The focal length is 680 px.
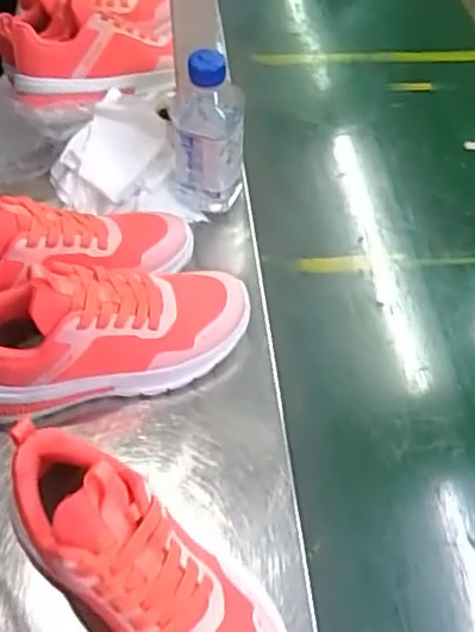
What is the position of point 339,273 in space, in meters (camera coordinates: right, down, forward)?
(0.101, -0.043, 0.665)

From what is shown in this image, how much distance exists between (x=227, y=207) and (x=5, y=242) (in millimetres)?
228

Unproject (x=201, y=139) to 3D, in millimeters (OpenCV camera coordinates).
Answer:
(-32, -157, 598)

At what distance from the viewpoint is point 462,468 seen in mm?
549

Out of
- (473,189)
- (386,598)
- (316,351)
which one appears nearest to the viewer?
(386,598)

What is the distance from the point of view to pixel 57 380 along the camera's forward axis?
1.708ft

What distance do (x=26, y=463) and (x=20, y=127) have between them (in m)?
0.38

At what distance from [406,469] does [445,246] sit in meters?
0.25

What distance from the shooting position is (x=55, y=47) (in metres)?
0.67

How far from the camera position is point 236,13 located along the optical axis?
1.01 metres

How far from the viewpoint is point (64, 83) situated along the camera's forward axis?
669 mm

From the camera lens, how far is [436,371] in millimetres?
611

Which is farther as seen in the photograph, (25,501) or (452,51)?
(452,51)

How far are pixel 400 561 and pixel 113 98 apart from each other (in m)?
0.50

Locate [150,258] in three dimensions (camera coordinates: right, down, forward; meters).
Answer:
(-0.073, -0.049, 0.581)

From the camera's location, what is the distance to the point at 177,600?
40.5 centimetres

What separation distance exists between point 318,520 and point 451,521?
0.10 metres

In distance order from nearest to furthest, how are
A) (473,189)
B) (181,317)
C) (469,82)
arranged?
(181,317) < (473,189) < (469,82)

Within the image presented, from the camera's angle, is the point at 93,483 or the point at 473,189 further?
the point at 473,189

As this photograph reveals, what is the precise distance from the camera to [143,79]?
69.5 centimetres

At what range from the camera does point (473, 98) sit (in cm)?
82.7

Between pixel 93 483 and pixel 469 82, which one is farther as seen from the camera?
pixel 469 82

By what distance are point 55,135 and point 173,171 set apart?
0.12m
